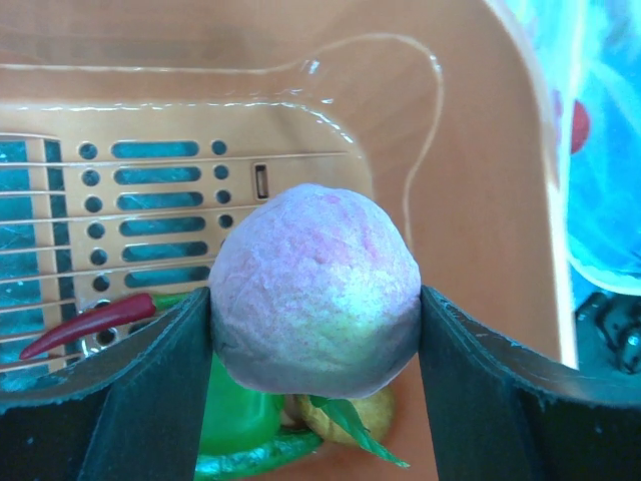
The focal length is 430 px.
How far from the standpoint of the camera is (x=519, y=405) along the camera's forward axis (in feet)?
0.224

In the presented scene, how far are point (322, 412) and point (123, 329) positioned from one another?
0.128 m

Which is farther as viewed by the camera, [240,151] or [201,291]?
[240,151]

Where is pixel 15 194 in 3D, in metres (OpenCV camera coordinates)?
(-0.171, -0.026, 0.241)

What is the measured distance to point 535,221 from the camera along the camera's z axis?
0.586ft

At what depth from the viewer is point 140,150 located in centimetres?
26.4

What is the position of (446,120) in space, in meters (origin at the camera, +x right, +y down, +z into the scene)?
(0.064, -0.061, 0.218)

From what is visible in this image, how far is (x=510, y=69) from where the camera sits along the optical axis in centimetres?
17.5

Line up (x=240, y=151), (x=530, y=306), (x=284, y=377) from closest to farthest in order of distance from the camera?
1. (x=284, y=377)
2. (x=530, y=306)
3. (x=240, y=151)

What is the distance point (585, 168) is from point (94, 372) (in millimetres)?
433

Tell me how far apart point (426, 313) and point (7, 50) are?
0.215m

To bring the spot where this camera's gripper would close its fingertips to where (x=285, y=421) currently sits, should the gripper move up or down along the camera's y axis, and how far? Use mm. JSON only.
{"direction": "down", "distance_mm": 96}

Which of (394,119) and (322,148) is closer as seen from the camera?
(394,119)

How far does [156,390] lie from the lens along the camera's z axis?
8.8 cm

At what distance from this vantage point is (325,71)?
0.802ft

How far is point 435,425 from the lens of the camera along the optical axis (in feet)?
0.392

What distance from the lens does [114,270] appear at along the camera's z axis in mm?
258

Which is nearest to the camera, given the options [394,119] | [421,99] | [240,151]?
[421,99]

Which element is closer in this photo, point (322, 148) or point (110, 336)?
point (110, 336)

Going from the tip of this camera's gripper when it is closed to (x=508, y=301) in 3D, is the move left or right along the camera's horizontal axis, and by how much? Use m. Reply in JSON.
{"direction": "right", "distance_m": 0.087}

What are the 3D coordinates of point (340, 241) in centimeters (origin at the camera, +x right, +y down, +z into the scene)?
(0.5, 0.0, 12.0)

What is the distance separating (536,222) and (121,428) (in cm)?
16.6

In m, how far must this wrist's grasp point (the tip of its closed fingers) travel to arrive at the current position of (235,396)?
0.093

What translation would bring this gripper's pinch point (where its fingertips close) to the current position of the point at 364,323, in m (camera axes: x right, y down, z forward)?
(0.013, 0.003, -0.034)

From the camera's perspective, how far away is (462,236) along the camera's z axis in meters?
0.224

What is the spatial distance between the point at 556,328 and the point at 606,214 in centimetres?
29.1
